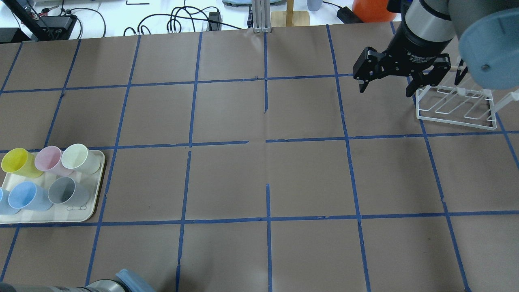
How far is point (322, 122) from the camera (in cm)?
90.1
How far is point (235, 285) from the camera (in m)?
0.72
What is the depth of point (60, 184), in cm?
79.5
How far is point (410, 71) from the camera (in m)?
0.48
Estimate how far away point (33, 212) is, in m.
0.83
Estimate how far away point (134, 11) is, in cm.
127.6
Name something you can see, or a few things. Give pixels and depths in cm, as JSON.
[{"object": "white wire cup rack", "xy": [479, 108], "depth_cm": 88.7}, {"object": "black power adapter", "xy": [347, 16], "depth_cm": 115.4}, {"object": "wooden stand base", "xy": [290, 18], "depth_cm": 114.4}, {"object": "aluminium frame post", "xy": [261, 9], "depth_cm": 97.1}, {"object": "black cable bundle", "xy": [212, 17], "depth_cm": 121.5}]
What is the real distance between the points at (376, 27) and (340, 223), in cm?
73.5
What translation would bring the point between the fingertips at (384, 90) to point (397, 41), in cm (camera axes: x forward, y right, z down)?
-13.3, -3.9, -4.9
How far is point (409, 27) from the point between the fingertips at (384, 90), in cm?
17.9
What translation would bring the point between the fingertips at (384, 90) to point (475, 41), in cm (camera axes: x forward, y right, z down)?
-29.7, -4.3, 1.1
